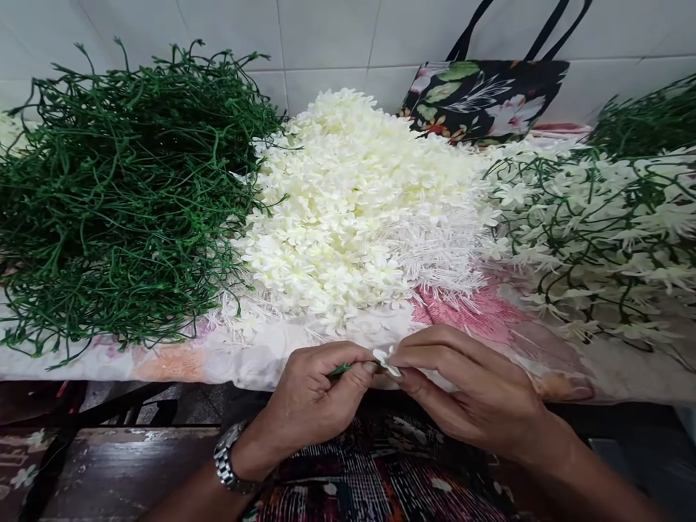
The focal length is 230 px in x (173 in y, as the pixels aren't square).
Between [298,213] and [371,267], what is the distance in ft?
0.364

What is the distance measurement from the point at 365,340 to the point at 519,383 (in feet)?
0.395

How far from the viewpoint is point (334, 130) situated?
0.328 meters

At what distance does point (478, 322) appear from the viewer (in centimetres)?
27.0

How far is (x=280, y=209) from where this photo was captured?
0.786 ft

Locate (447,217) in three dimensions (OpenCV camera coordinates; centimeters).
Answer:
(10.0, -6.0, 26.4)

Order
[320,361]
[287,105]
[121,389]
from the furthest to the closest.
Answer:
[121,389] → [287,105] → [320,361]

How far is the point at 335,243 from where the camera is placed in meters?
0.264

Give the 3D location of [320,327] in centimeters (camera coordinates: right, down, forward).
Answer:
(-3.0, 9.3, 23.8)

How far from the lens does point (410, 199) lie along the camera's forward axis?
0.278 m

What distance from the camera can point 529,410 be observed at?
14.2 centimetres

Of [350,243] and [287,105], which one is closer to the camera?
[350,243]

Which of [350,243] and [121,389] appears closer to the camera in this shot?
[350,243]

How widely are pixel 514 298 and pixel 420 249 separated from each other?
135mm

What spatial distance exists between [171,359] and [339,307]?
7.23 inches

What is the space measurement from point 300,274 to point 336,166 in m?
0.167

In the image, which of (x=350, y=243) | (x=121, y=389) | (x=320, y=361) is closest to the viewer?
(x=320, y=361)

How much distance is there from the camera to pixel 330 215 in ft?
0.834

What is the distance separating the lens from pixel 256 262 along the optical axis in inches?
8.82

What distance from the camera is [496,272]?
31.6cm

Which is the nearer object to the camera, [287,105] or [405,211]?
[405,211]

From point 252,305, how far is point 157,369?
0.389ft

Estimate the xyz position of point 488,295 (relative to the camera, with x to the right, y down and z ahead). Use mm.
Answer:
(153, 51, 293)
